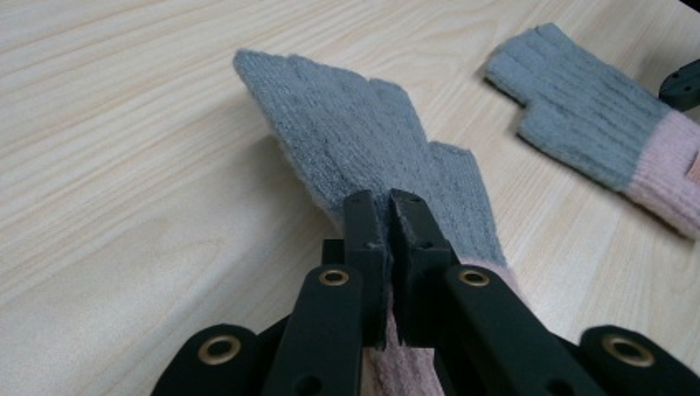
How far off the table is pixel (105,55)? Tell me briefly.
Its height is 0.0 cm.
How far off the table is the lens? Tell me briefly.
It's 13.7 cm up.
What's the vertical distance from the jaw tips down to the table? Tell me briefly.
The drop is 4.0 cm.
